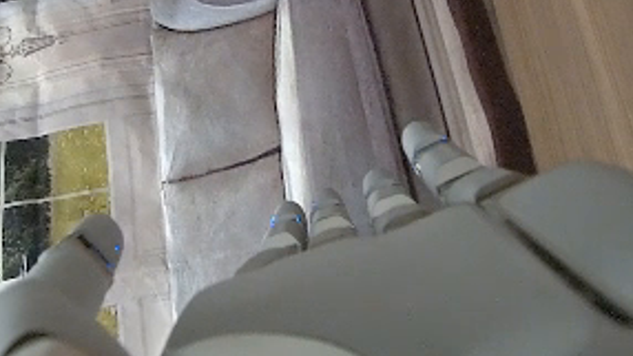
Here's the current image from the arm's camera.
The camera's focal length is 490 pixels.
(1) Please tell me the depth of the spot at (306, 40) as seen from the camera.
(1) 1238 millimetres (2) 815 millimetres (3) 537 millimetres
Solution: (3)
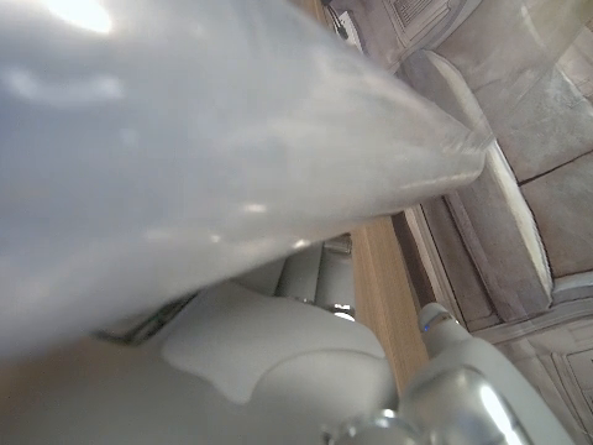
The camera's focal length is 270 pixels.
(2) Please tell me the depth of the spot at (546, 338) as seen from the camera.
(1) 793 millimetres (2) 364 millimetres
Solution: (2)
